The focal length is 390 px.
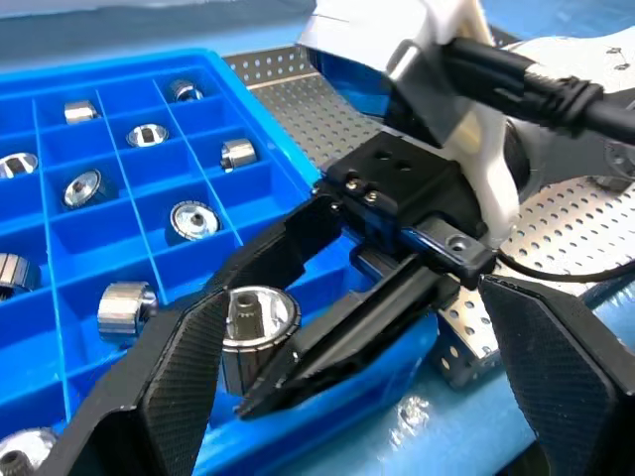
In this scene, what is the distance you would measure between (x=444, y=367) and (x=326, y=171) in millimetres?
144

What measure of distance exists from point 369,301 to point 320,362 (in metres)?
0.03

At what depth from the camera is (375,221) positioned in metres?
0.14

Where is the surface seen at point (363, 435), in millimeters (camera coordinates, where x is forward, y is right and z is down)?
(212, 25, 106)

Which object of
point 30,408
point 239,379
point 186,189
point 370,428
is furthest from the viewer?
point 186,189

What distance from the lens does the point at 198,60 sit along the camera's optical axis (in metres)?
0.36

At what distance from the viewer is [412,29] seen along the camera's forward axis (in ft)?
0.30

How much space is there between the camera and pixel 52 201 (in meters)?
0.25

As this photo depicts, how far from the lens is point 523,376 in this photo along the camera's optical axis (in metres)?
0.09

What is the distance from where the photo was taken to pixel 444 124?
117 mm

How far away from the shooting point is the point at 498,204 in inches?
5.74

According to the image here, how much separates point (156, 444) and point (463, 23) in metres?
0.11

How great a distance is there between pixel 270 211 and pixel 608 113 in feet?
0.77

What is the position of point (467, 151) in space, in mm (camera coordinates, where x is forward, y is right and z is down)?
(139, 53, -32)

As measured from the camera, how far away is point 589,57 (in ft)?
0.53

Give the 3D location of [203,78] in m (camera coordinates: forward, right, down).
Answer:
(0.362, -0.106, -0.151)

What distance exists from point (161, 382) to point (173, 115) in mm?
304

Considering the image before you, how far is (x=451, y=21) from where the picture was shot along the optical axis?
94mm

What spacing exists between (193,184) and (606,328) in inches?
9.66

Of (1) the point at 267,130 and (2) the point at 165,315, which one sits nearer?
(2) the point at 165,315

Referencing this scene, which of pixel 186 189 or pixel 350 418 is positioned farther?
pixel 186 189

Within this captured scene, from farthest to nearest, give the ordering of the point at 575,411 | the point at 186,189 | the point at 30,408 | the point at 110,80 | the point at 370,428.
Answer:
the point at 110,80 > the point at 186,189 > the point at 370,428 > the point at 30,408 > the point at 575,411

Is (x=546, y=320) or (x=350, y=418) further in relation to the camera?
(x=350, y=418)
